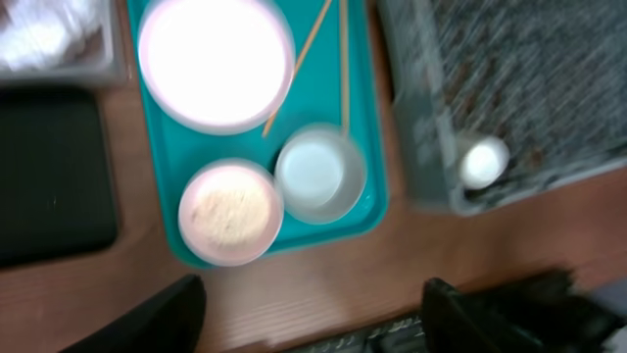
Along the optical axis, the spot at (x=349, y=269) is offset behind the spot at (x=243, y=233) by 2.6 inches.
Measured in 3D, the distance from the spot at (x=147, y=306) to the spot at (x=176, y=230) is 14.2 inches.
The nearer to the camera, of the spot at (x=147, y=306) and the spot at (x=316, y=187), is the spot at (x=147, y=306).
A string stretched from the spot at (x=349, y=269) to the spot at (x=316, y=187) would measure 5.3 inches.
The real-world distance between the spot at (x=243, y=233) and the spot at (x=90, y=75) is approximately 9.3 inches.
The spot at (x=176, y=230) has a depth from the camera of 15.8 inches.
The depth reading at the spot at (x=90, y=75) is 12.2 inches.
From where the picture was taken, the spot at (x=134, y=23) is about 14.9 inches away.
